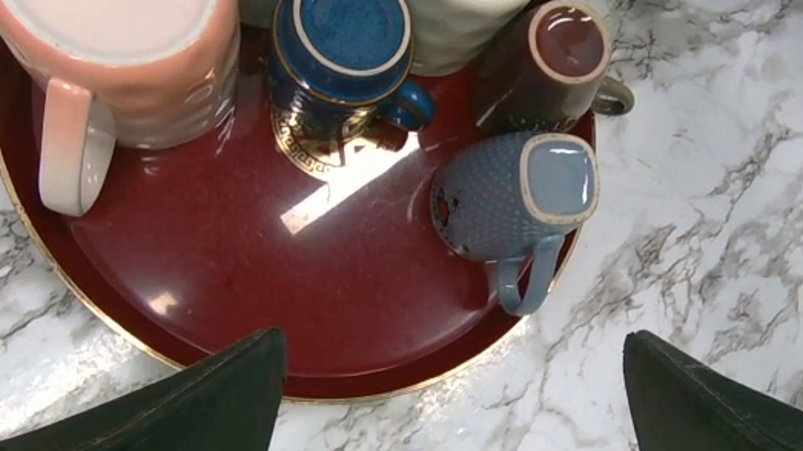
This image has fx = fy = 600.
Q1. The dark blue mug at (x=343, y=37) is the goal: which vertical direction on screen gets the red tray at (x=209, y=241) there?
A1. up

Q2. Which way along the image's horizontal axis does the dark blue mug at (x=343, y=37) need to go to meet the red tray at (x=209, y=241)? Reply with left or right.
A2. left

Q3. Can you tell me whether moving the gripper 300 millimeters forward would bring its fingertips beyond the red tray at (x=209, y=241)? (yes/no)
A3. yes

